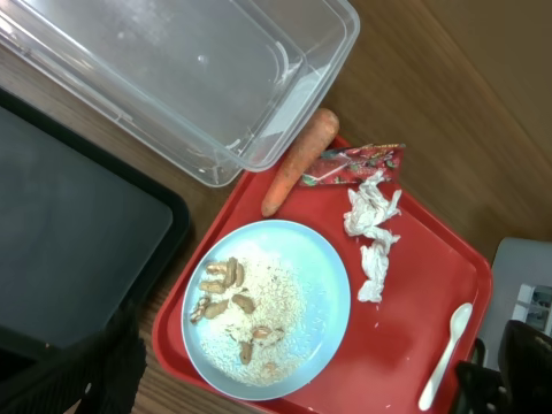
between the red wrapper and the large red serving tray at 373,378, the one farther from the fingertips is the large red serving tray.
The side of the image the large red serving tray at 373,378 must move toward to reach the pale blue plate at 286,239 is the left.
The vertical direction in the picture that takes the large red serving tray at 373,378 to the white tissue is up.
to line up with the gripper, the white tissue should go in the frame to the left.
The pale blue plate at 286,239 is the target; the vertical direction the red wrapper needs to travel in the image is down.
